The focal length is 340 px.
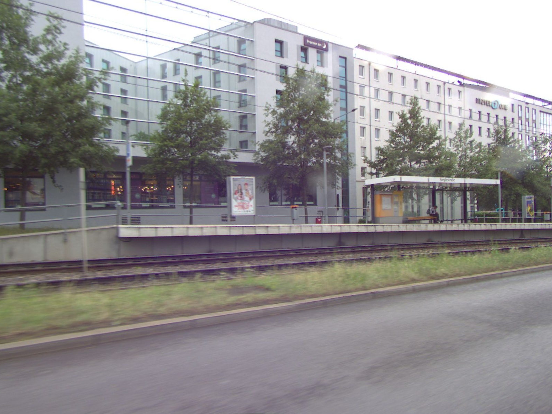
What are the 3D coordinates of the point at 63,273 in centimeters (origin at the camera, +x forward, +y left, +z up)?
(854, 554, -166)

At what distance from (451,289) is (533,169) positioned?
5178cm

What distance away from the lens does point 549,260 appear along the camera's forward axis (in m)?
10.4

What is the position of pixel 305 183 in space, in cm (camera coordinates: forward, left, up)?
(3613, -302, 245)

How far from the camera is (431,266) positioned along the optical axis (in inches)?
322

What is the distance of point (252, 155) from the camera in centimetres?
3790

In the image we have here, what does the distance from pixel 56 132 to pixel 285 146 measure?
20.2 metres

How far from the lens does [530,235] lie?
2548 centimetres

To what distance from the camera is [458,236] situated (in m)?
23.5

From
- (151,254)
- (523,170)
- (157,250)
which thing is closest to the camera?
(151,254)

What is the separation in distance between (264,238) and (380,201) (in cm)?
929

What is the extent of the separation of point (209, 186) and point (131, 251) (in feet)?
82.3

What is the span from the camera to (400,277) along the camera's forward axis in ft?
23.8

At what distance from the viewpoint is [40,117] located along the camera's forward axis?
21.2 meters

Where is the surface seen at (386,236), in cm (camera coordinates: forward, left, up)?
(1994, -632, -166)

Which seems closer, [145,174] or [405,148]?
[145,174]

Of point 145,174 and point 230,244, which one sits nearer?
point 230,244

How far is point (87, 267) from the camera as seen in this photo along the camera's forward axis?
9.24 metres

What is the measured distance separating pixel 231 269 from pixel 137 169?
89.7 ft

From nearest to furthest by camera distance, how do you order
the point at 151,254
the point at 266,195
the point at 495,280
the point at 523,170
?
the point at 495,280 < the point at 151,254 < the point at 266,195 < the point at 523,170

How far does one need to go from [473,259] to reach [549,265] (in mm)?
2206

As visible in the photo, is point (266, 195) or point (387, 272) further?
point (266, 195)

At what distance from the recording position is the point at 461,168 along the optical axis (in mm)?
43037
